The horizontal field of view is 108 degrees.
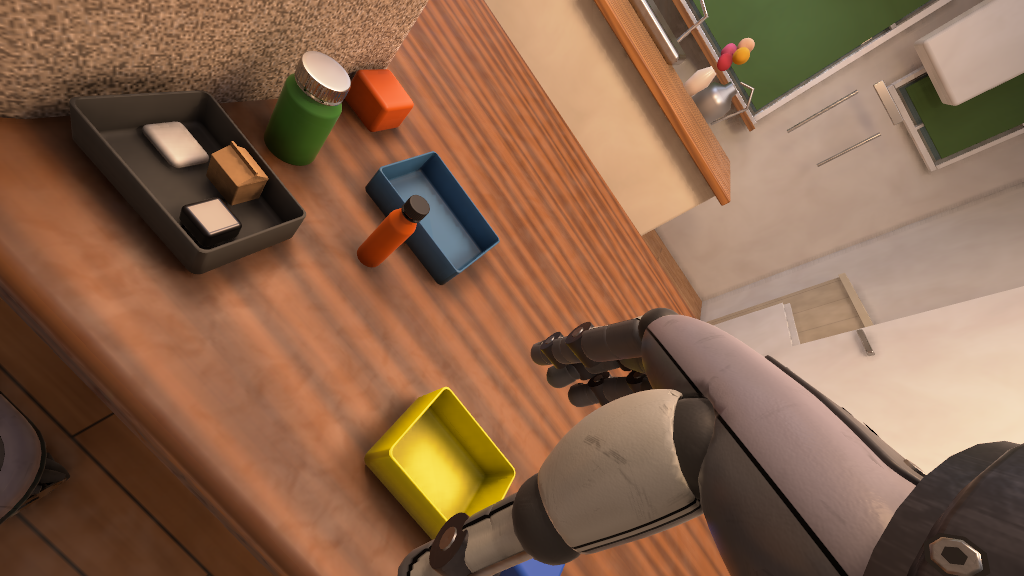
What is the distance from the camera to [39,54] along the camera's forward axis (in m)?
0.290

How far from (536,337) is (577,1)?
185.3 cm

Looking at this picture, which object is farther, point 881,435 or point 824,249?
point 824,249

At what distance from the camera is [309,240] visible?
1.493ft

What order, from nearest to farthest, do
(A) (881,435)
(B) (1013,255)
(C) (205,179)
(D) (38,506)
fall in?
1. (C) (205,179)
2. (D) (38,506)
3. (A) (881,435)
4. (B) (1013,255)

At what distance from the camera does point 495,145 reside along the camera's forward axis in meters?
0.843

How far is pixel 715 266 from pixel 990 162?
1804 mm

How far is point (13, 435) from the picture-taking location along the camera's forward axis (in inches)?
21.77

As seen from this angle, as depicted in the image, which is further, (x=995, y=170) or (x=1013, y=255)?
(x=995, y=170)

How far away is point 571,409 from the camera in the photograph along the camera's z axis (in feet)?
2.171

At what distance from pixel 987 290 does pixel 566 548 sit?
3.220 metres

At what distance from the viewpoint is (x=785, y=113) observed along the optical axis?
2.916 m

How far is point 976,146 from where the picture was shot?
252.4 cm

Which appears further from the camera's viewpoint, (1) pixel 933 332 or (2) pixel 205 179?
(1) pixel 933 332

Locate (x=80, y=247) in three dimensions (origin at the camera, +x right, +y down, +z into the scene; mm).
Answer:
(-360, -34, 315)

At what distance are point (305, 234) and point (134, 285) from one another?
6.37 inches

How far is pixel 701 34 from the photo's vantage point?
286.0cm

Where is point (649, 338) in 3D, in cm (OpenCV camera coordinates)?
(3.8, 1.4, 10.3)

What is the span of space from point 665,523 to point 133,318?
43.0cm

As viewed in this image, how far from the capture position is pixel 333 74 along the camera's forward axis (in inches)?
16.10

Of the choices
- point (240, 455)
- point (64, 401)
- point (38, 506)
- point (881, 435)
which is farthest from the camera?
point (881, 435)

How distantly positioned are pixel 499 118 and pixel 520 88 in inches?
8.86

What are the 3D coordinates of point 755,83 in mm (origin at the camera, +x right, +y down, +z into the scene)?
(1840, -1546, 2852)
